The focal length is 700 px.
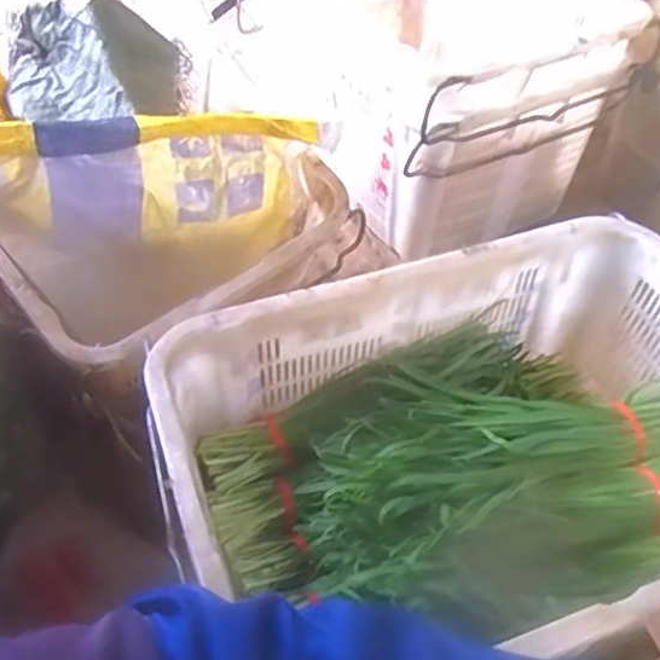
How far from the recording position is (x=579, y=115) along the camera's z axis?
1.267 m

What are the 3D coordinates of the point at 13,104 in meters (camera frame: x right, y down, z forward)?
(-0.465, -0.328, 1.020)

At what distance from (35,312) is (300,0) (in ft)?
3.339

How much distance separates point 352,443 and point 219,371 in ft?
0.606

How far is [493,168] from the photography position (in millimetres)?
1276

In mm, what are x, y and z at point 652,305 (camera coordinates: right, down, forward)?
(429, -31, 954)

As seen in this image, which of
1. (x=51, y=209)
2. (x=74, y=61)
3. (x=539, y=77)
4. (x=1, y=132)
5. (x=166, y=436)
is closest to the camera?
(x=166, y=436)

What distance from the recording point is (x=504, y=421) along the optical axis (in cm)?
84.7

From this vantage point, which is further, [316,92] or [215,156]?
[316,92]

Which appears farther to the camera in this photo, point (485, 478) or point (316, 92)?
point (316, 92)

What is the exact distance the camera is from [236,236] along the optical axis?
40.90 inches

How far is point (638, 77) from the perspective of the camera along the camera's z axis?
1.280m

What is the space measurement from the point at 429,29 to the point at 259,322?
1101mm

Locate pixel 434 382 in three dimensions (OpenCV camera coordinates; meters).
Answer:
(0.134, 0.070, 0.906)

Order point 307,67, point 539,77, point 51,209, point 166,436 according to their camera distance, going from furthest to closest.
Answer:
point 307,67, point 539,77, point 51,209, point 166,436

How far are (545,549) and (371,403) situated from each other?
10.41 inches

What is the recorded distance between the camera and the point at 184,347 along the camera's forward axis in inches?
31.27

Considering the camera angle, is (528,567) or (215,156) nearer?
(528,567)

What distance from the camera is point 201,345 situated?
808mm

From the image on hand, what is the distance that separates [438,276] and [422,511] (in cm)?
30.5

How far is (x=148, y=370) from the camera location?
29.26 inches

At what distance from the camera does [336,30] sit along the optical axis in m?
1.637

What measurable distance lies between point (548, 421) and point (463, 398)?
0.339 feet
